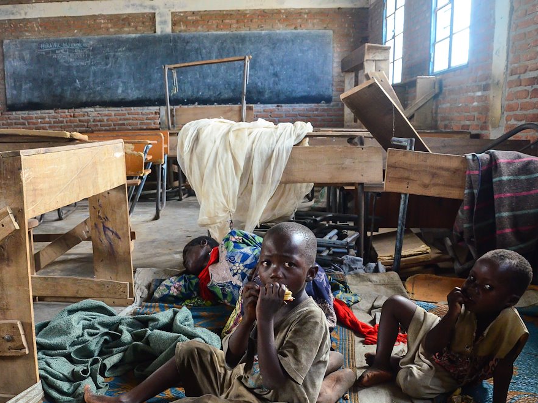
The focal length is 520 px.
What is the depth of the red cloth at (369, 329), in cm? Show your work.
Opposite edges: (333, 305), (406, 342)
Real size ≈ 42.1 cm
Apparent size = √((406 − 333)² + (342 − 305)²) = 82 px
Distance = focal length × real size / apparent size = 520 × 42.1 / 82 = 267.0 cm
